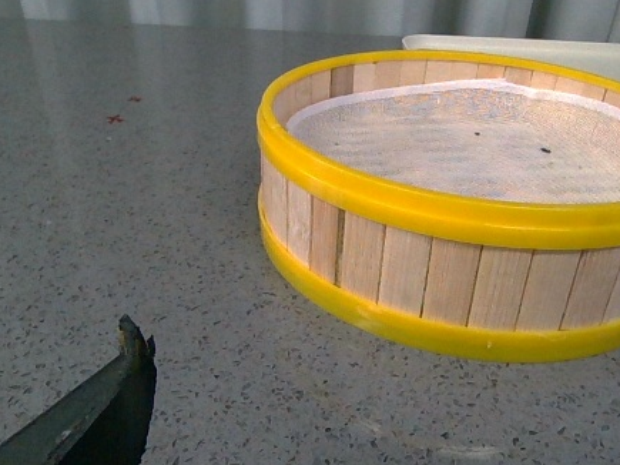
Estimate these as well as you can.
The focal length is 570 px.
| range to the point at (334,328) | 229 mm |
| far object the point at (111,89) vs the point at (613,157) | the point at (111,89) |
| distance camera to the point at (472,213) | 186 mm |
| the point at (287,392) distance from viewpoint | 200 mm |
| point-to-point distance the point at (287,392)–the point at (472,213) | 89 mm |
| the point at (91,204) camera distance | 314 mm |
